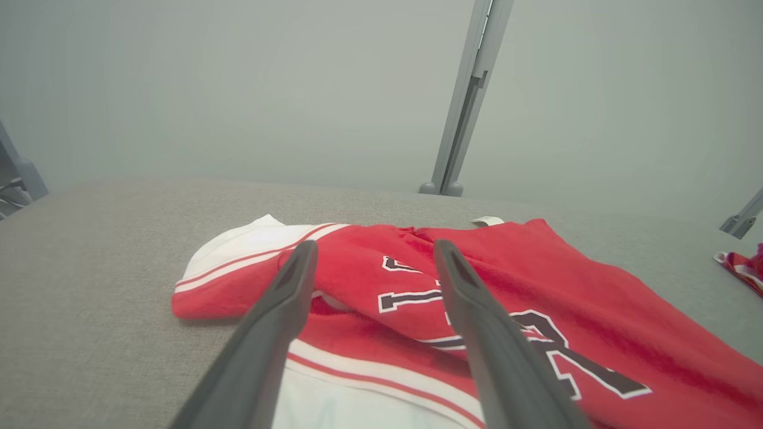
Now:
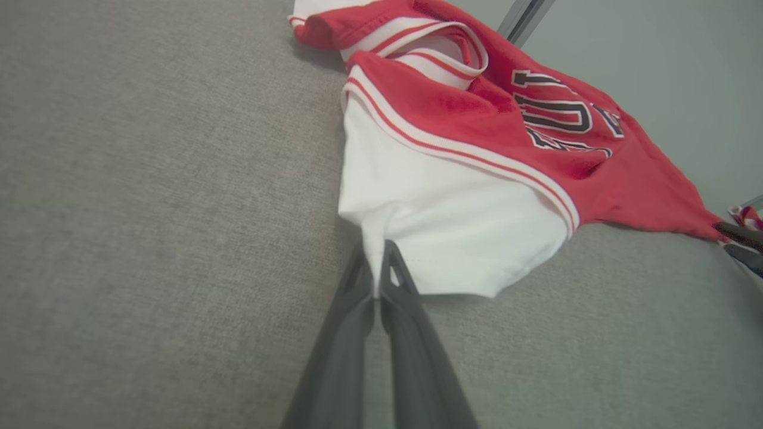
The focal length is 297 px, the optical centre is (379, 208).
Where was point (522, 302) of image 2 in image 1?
out of view
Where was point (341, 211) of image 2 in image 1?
out of view
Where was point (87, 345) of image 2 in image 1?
out of view
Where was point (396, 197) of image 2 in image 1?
out of view
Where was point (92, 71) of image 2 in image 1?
[71, 401]
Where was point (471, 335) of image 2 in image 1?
out of view
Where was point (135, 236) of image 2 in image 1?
out of view
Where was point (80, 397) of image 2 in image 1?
out of view
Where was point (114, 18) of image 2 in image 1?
[89, 328]
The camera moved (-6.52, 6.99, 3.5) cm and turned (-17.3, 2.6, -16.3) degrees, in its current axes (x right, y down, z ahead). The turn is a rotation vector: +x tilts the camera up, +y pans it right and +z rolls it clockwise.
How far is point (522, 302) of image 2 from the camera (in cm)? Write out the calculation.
Match in image 1: out of view, so can't triangulate
Estimated depth ≈ 14.5 cm
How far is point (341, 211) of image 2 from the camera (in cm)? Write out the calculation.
Match in image 1: out of view, so can't triangulate
Estimated depth ≈ 12.6 cm
